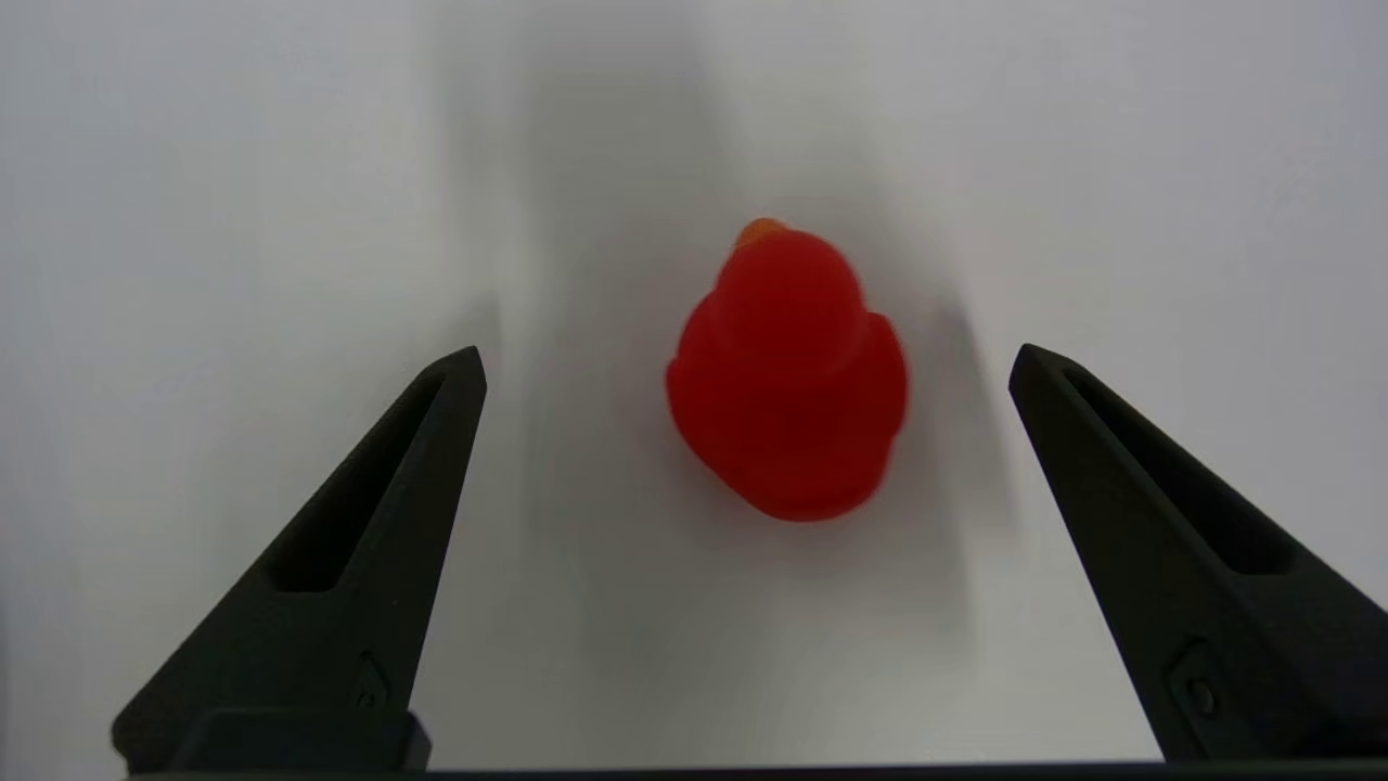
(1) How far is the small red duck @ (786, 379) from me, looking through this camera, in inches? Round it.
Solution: approximately 5 in
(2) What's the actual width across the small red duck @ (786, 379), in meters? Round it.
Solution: approximately 0.04 m
